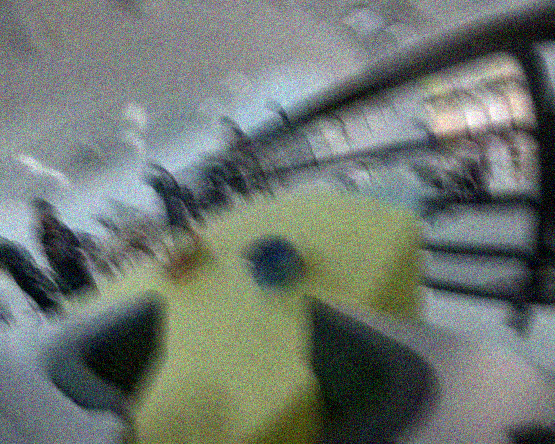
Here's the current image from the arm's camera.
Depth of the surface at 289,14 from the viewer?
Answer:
roughly 11.0 ft
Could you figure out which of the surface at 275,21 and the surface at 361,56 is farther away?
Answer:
the surface at 361,56
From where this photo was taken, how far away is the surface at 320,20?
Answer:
roughly 12.8 ft
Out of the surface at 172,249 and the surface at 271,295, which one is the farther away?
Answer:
the surface at 172,249
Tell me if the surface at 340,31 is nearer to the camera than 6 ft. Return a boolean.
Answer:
false
